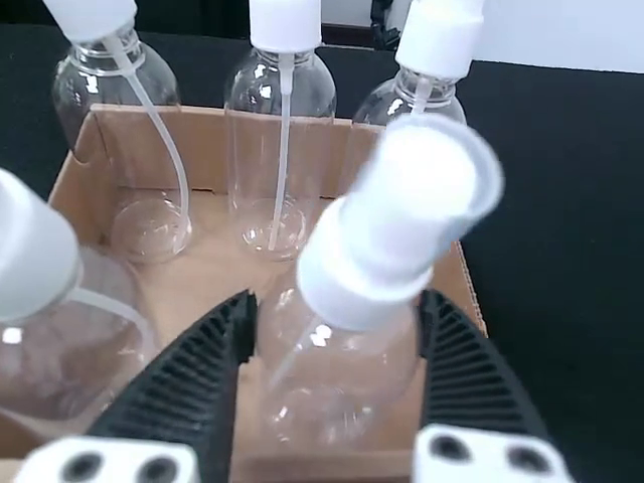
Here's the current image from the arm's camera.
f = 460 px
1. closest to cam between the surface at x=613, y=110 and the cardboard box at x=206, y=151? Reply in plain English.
Of the cardboard box at x=206, y=151 and the surface at x=613, y=110, the one nearer the lens is the cardboard box at x=206, y=151.
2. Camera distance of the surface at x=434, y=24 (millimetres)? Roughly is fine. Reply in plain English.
The camera is separated from the surface at x=434, y=24 by 136 mm.
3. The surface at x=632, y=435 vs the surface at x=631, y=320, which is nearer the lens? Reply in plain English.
Comparing how far the surface at x=632, y=435 and the surface at x=631, y=320 are from the camera, the nearer is the surface at x=632, y=435.
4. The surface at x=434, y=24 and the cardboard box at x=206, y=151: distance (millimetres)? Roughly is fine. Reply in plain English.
A string stretched from the surface at x=434, y=24 to the cardboard box at x=206, y=151 would measure 138 mm.
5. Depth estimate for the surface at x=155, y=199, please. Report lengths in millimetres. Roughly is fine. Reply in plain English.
The camera is separated from the surface at x=155, y=199 by 205 mm.
